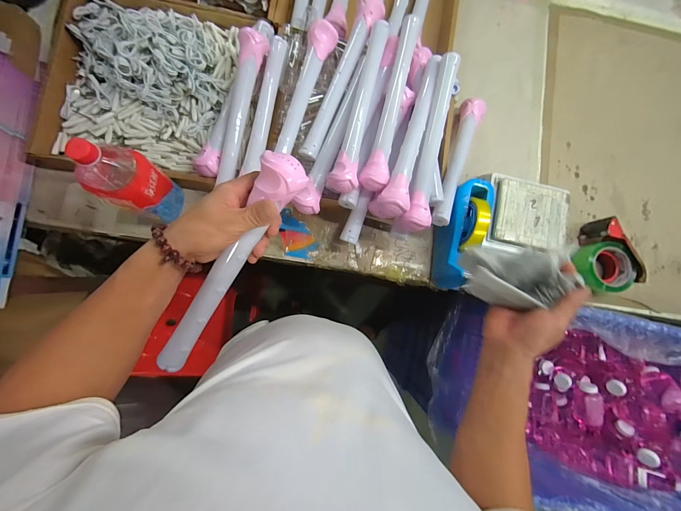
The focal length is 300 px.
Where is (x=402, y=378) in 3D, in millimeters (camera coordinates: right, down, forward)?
(217, 428, 1036)

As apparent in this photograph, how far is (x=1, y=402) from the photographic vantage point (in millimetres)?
248

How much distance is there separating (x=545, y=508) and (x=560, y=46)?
3.232 feet

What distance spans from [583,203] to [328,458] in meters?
0.780

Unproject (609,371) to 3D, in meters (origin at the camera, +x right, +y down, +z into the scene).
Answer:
(0.657, 0.284, 0.725)

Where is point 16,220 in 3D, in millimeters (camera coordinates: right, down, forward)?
(-592, -64, 542)

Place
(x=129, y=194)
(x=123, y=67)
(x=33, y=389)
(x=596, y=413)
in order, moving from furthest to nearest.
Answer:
(x=596, y=413)
(x=123, y=67)
(x=129, y=194)
(x=33, y=389)

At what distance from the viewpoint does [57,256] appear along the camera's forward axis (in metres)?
0.808

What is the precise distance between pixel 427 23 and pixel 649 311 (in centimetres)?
81.9

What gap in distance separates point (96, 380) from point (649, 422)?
3.277 ft

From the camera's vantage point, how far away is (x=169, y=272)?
299 millimetres

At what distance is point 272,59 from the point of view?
0.544 meters

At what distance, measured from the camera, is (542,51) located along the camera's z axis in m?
0.701

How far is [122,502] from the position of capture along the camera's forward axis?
15.6 centimetres

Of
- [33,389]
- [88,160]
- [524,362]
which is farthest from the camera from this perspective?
[88,160]

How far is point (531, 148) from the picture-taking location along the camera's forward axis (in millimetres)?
672

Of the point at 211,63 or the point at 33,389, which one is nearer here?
the point at 33,389

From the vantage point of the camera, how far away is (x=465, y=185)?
557mm

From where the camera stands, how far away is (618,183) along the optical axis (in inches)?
26.89

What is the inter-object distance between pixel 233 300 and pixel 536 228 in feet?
2.554

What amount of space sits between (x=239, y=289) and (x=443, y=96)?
88.4 cm

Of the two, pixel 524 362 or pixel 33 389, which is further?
pixel 524 362

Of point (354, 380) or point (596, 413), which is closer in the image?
point (354, 380)
